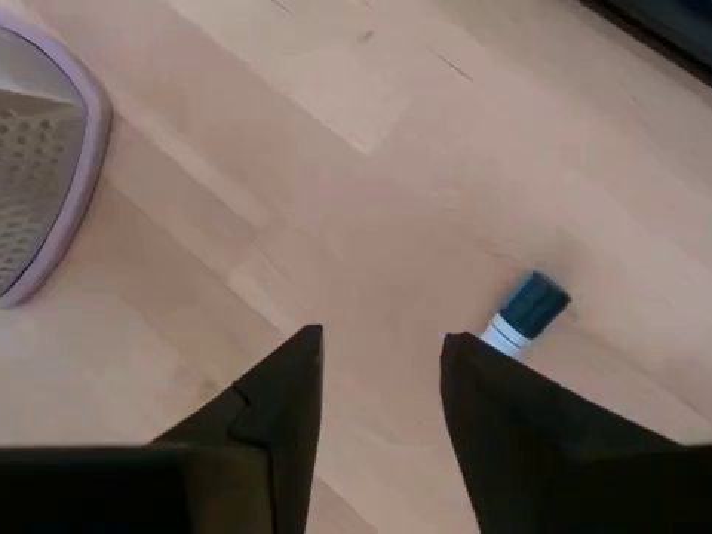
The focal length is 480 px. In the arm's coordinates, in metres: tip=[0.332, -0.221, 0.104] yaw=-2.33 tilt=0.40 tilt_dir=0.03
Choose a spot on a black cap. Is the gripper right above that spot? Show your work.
Black cap: at (539, 298)
Where the gripper would land: (436, 286)
Error right in the picture ≈ 0.043 m
Error up in the picture ≈ -0.002 m
Picture right, in the arm's axes = (cos(yaw), sin(yaw)) = (cos(-2.33), sin(-2.33)) = (-0.688, -0.725)
Picture up, in the arm's axes = (-sin(yaw), cos(yaw)) = (0.725, -0.688)
Move = error right · picture right + error up · picture up = 0.043 · (-0.688, -0.725) + (-0.002) · (0.725, -0.688) = (-0.031, -0.030) m
New position = tip + move = (0.332, -0.221) + (-0.031, -0.030) = (0.301, -0.251) m
Length of the move = √((-0.031)² + (-0.030)²) = 0.043 m
Lined up (within 0.02 m)? 0.043 ≥ 0.02, so no
